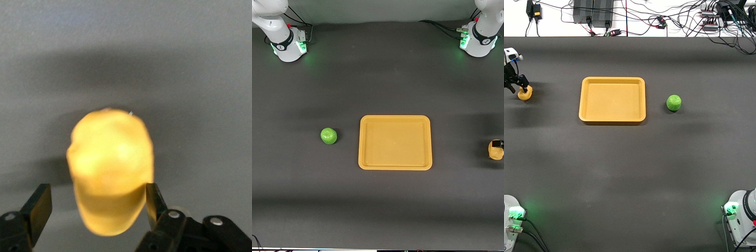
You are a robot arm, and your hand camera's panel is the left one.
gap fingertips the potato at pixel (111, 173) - 4.1 cm
